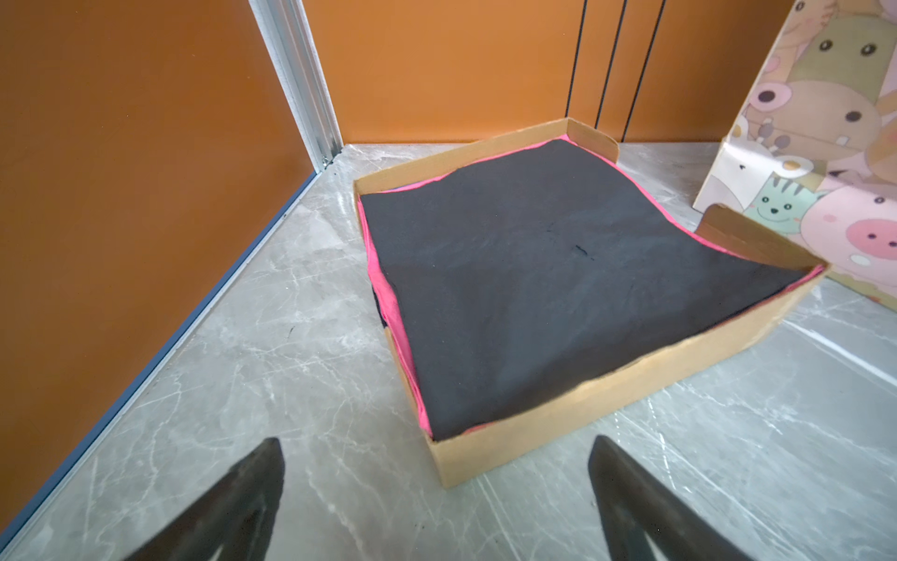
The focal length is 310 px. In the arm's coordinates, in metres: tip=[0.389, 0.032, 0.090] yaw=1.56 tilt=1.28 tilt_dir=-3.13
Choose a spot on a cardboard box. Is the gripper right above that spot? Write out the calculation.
Cardboard box: pixel (478, 450)
Where the gripper would land: (452, 515)
Offset right in the picture ≈ 0.013 m
Offset up in the picture ≈ 0.014 m
Picture right, in the arm's axes = (cos(yaw), sin(yaw)) = (cos(1.56), sin(1.56)) = (0.011, 1.000)
Picture up, in the arm's axes = (-sin(yaw), cos(yaw)) = (-1.000, 0.011)
Move = offset right × picture right + offset up × picture up = 0.013 × (0.011, 1.000) + 0.014 × (-1.000, 0.011) = (-0.014, 0.013) m
Target = tip + move = (0.389, 0.032) + (-0.014, 0.013) = (0.375, 0.045) m
Length of the move = √((-0.014)² + 0.013²) = 0.019 m
Lined up (within 0.02 m)? 0.019 < 0.02, so yes
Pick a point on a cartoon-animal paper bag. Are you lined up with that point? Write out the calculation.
Cartoon-animal paper bag: pixel (805, 166)
Where the gripper would land: (452, 515)
Offset right in the picture ≈ 0.244 m
Offset up in the picture ≈ 0.164 m
Picture right, in the arm's axes = (cos(yaw), sin(yaw)) = (cos(1.56), sin(1.56)) = (0.011, 1.000)
Picture up, in the arm's axes = (-sin(yaw), cos(yaw)) = (-1.000, 0.011)
Move = offset right × picture right + offset up × picture up = 0.244 × (0.011, 1.000) + 0.164 × (-1.000, 0.011) = (-0.161, 0.246) m
Target = tip + move = (0.389, 0.032) + (-0.161, 0.246) = (0.228, 0.278) m
Length of the move = √((-0.161)² + 0.246²) = 0.294 m
Lined up (within 0.02 m)? 0.294 ≥ 0.02, so no
